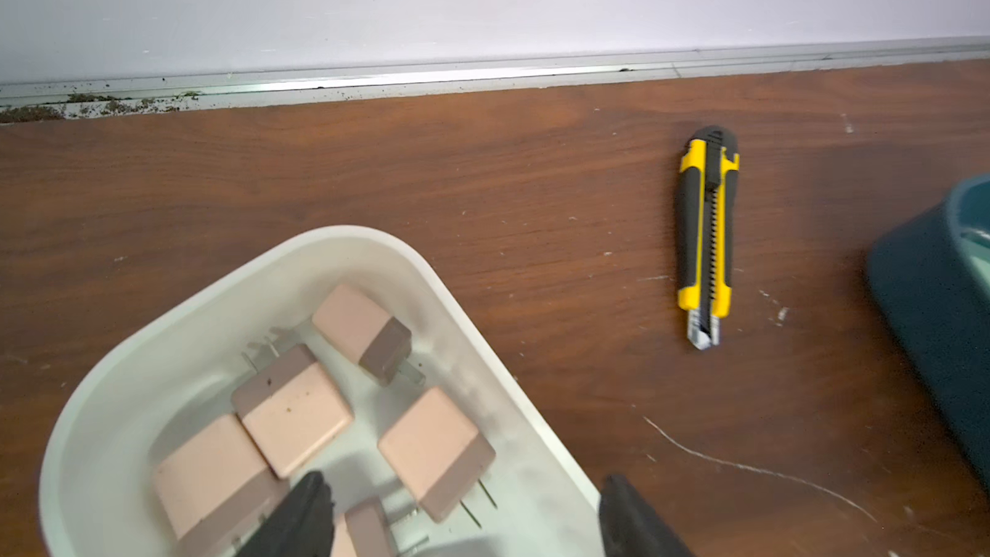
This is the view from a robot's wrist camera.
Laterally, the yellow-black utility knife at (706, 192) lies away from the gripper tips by 176 mm right.
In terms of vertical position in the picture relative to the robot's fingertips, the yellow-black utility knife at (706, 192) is further up.
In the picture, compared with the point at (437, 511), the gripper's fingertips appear higher.
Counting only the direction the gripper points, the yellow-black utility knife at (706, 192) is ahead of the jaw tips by 216 mm.
